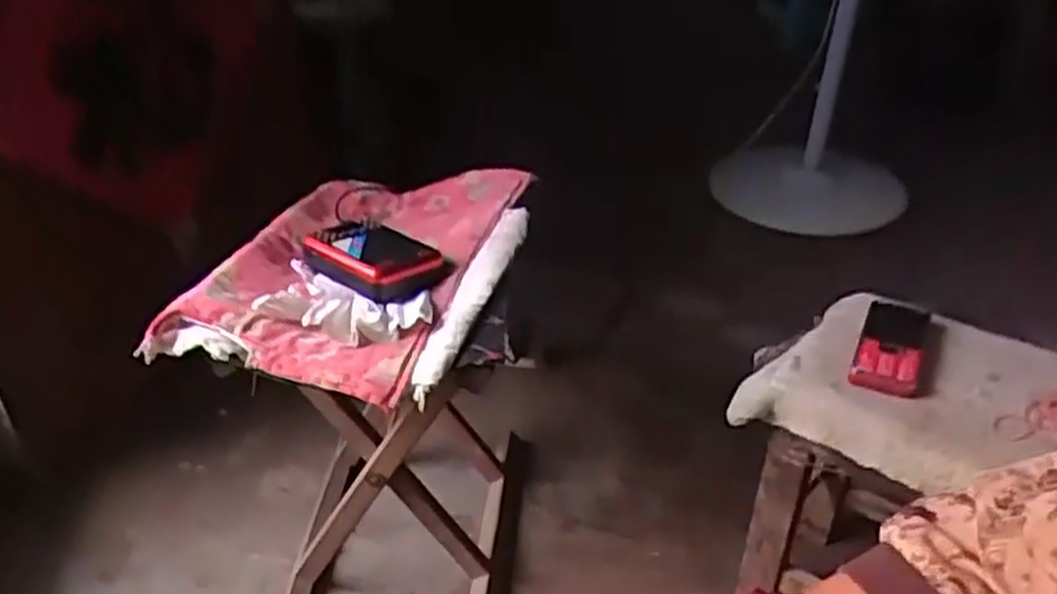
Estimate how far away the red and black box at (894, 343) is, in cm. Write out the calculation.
Edge pixels: (903, 305), (881, 393)
Real size: about 7.9 cm
Size in the image = sqrt((903 - 881)^2 + (393 - 305)^2) = 91 px
Focal length: about 860 px
Distance = focal length * real size / size in the image = 860 * 7.9 / 91 = 74.7 cm
